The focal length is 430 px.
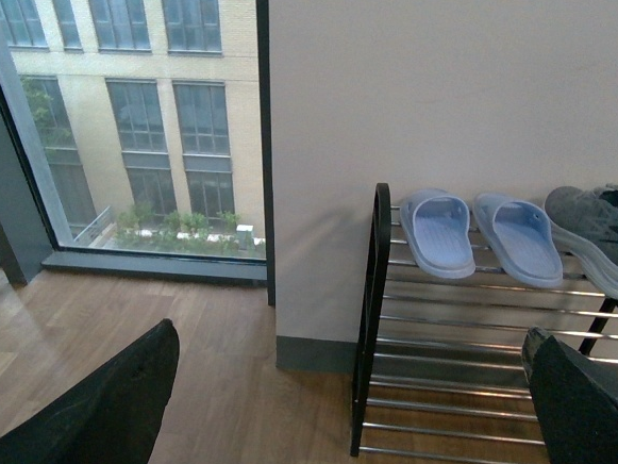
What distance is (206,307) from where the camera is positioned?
1265 mm

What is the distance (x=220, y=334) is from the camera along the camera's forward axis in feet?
3.798

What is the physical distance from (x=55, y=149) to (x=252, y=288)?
2.497ft

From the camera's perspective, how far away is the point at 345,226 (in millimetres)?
768

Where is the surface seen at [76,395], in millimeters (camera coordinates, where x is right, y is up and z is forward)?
(-40, -28, 71)

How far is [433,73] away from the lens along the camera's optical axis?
2.050ft

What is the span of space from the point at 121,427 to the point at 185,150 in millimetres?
1255

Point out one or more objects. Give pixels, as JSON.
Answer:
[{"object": "shoe rack", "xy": [458, 352]}]

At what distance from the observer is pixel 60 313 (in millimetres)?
1265

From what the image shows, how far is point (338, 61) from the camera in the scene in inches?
24.88

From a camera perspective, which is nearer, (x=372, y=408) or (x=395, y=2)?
(x=395, y=2)

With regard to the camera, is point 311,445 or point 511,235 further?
point 311,445

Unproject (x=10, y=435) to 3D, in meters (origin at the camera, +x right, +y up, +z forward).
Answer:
(-0.044, -0.030, 0.061)

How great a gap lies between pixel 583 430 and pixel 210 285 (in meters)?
1.333

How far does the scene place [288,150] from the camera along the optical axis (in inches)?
28.14

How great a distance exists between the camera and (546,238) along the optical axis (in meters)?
0.597

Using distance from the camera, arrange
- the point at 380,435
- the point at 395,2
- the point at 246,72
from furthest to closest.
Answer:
the point at 246,72 > the point at 380,435 > the point at 395,2

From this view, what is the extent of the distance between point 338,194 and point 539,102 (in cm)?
33.4
